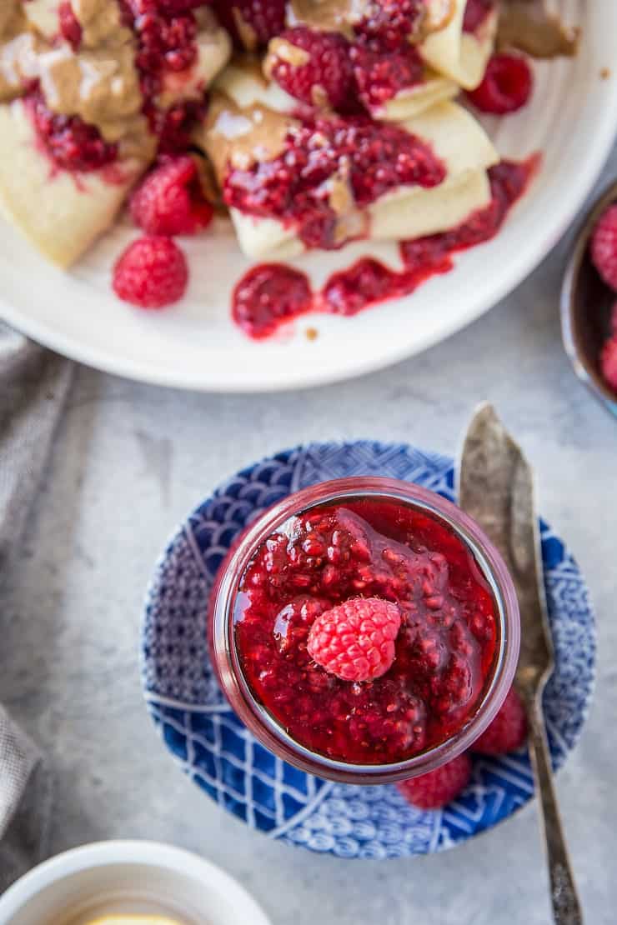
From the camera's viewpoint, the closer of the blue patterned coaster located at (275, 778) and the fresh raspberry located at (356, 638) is the fresh raspberry.
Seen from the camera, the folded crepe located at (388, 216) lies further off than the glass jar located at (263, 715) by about 0.078 m.
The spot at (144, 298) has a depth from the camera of 0.452 m.
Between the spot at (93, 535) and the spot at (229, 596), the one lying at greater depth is the spot at (93, 535).
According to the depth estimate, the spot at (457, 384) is 0.475 m from the camera.
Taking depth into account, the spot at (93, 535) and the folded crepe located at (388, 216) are 0.133 m apart.
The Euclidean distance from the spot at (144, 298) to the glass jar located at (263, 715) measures 0.140 m.
